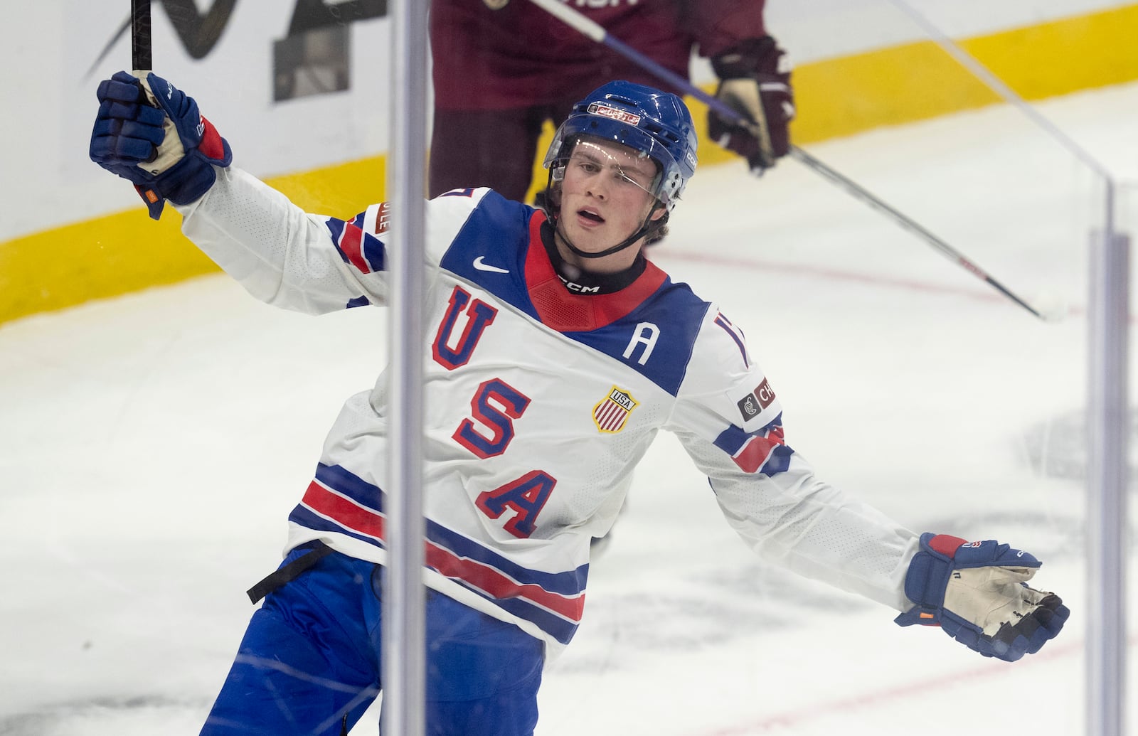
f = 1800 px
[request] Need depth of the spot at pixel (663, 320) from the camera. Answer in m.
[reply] 3.10
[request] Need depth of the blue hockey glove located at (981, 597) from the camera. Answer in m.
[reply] 3.03
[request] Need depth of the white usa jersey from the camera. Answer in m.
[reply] 3.03
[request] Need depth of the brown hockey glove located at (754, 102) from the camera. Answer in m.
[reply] 3.93
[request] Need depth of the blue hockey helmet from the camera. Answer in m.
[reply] 3.09
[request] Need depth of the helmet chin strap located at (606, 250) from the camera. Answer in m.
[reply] 3.09
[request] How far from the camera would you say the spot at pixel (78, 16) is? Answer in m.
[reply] 2.95
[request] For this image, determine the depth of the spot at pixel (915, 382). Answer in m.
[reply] 3.36
